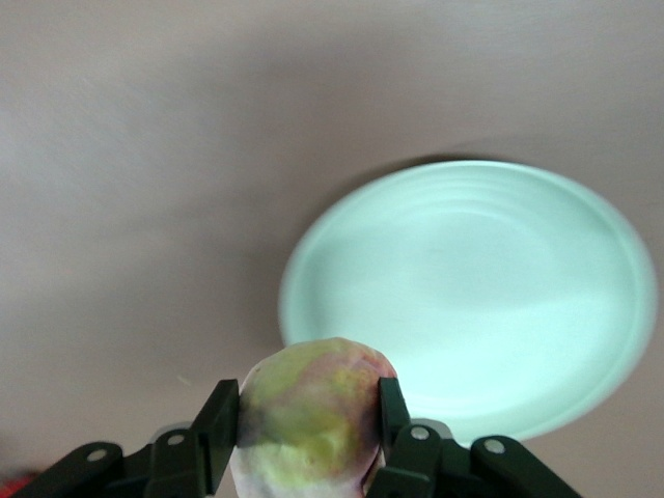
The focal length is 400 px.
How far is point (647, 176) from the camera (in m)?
0.225
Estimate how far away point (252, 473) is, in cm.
13.4
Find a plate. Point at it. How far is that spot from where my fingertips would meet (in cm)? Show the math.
Where the fingertips would meet: pixel (308, 396), depth: about 16.4 cm
Plate: pixel (501, 284), depth: about 26.6 cm
Ahead = object depth - fingertip depth = 26.6 - 16.4 = 10.2 cm
Right of the fingertips: about 12.2 cm
Down from the fingertips: about -3.7 cm
Straight-line distance = sqrt(ahead^2 + right^2 + down^2) = sqrt(10.2^2 + 12.2^2 + (-3.7)^2) = 16.3 cm
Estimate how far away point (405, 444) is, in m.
0.109
